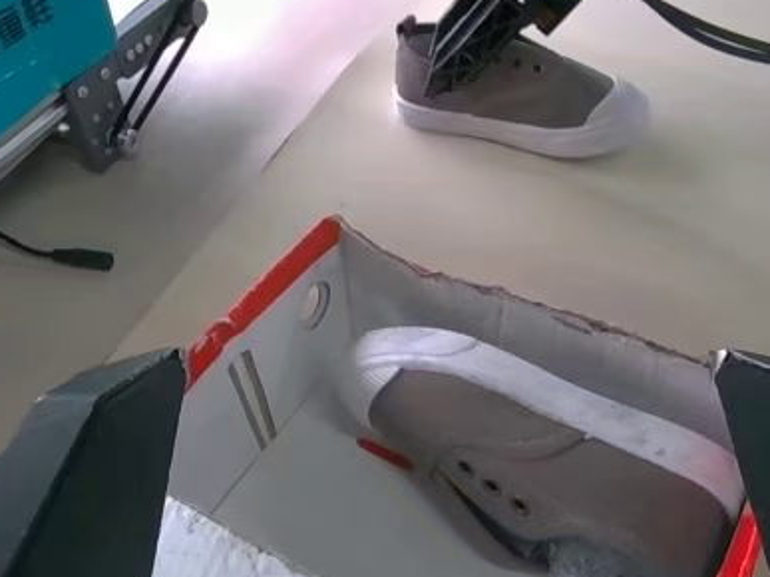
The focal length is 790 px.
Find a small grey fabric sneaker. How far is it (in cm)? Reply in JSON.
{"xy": [540, 102], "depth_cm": 47.5}
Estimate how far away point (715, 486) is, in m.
0.264
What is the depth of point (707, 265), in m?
0.420
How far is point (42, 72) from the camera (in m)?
0.441
